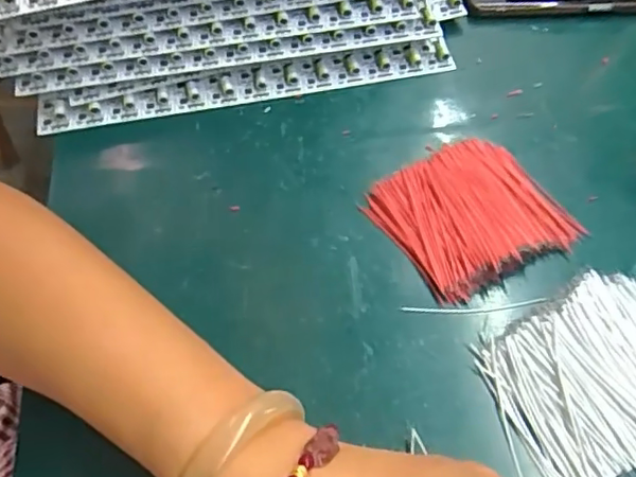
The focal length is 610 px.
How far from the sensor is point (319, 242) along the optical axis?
0.371 metres

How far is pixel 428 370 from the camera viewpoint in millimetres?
329

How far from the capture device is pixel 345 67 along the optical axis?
440mm

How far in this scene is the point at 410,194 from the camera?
374mm

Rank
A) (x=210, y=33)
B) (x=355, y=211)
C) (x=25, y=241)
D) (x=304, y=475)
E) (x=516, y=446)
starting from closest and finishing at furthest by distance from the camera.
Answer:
(x=304, y=475) < (x=25, y=241) < (x=516, y=446) < (x=355, y=211) < (x=210, y=33)

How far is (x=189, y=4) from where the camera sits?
1.379 ft

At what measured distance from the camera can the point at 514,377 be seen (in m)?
0.314

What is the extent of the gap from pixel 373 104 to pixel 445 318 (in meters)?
0.167

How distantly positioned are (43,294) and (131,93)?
0.210m

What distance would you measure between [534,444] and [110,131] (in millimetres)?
329

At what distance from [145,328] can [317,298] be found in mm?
113

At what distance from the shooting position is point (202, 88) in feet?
1.425

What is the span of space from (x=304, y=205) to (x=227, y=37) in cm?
13.5

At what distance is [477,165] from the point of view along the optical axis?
0.373 meters

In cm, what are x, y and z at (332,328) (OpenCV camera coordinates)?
(0.8, 5.0, 34.0)

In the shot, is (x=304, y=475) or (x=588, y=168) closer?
(x=304, y=475)

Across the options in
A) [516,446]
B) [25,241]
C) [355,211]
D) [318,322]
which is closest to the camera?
[25,241]

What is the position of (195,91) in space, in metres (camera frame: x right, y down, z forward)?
(-0.084, -0.102, 0.431)

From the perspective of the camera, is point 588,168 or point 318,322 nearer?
point 318,322

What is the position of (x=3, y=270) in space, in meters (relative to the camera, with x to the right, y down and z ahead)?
(-0.131, 0.013, 0.265)

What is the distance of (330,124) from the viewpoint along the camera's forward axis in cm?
42.0

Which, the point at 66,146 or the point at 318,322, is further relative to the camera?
the point at 66,146

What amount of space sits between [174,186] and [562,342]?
251 millimetres
